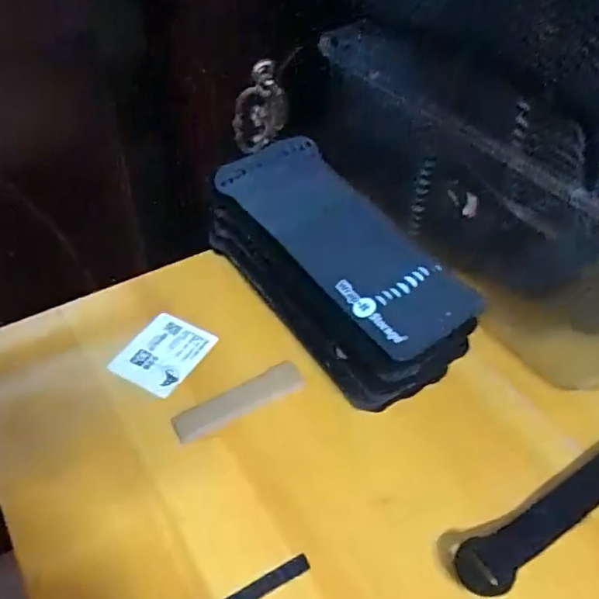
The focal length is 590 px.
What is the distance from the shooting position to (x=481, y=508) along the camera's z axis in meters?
0.332

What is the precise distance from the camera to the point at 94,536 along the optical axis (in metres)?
0.310

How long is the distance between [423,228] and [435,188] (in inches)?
1.30

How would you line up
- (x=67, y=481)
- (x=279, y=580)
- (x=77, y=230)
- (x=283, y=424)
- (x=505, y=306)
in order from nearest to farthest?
(x=279, y=580) → (x=67, y=481) → (x=283, y=424) → (x=505, y=306) → (x=77, y=230)

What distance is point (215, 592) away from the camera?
0.295 metres

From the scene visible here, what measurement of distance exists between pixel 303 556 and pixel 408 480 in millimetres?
75

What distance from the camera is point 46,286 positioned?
20.42 inches

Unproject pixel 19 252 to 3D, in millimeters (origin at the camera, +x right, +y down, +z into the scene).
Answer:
(-232, -39, 491)

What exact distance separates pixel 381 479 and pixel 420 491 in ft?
0.076

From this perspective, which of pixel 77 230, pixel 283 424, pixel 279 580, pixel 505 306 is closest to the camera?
pixel 279 580

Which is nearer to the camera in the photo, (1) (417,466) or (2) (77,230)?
(1) (417,466)

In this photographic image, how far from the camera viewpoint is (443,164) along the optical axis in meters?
0.421

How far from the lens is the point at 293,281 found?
383 millimetres

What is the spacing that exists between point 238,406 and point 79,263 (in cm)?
23.3

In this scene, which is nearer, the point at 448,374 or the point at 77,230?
the point at 448,374

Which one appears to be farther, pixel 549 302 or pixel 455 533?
pixel 549 302

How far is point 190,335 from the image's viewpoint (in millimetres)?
417

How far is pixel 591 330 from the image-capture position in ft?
1.365

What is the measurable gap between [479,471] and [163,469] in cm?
18.5

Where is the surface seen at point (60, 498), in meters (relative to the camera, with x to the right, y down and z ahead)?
(-0.131, 0.109, 0.324)

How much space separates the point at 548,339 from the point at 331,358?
15.6 centimetres

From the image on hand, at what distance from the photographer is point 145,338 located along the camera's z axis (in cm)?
41.4

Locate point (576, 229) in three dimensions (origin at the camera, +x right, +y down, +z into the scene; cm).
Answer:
(19.1, -4.8, 40.7)
